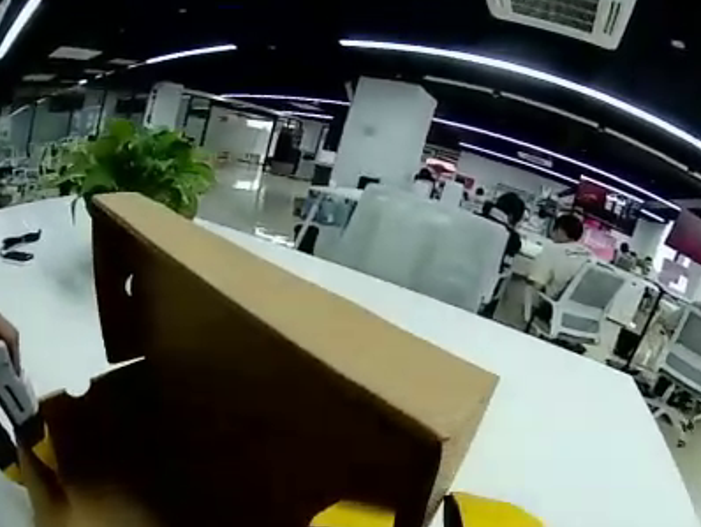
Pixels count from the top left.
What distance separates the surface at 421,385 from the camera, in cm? Roughly 8.9 cm
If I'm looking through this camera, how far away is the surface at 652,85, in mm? Roughly 2261 mm
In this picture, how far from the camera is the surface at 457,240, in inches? Roughly 40.2 in
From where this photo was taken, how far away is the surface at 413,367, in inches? Roughly 3.8 in
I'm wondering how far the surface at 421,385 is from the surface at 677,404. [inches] Roughly 133.6 in
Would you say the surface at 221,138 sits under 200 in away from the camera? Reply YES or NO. NO
